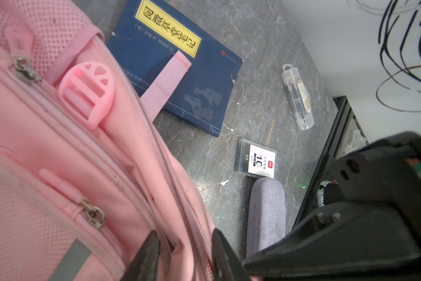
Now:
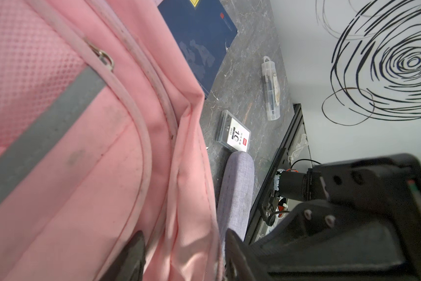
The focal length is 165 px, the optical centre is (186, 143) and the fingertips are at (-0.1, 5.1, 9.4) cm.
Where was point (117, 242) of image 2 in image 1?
out of view
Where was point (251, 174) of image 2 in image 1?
[280, 202]
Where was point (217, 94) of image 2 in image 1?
[231, 125]
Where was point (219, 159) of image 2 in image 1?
[242, 188]
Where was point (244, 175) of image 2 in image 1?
[270, 204]
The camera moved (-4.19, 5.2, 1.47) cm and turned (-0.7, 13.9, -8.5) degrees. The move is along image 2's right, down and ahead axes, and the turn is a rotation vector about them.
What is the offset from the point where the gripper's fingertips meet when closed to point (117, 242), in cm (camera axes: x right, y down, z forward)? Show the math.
In image 1: out of view, so can't triangulate
Depth ≈ 8.6 cm
Right of the camera ≈ -3.6 cm
Down from the camera ≈ 4.8 cm
Offset = (right, down, depth) − fingertips = (-3.6, 4.8, 8.6) − (-0.1, 5.1, 9.4) = (-3.5, -0.3, -0.8) cm
Between the fingers? maybe
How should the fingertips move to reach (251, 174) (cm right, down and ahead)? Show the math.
In image 1: (280, 202)
Lens distortion: small, but non-square pixels can throw off triangulation
Depth ≈ 28.1 cm
Right of the camera ≈ 11.1 cm
Down from the camera ≈ 5.1 cm
Offset = (right, down, depth) − fingertips = (11.1, 5.1, 28.1) − (-0.1, 5.1, 9.4) = (11.2, 0.0, 18.7) cm
Between the fingers? no
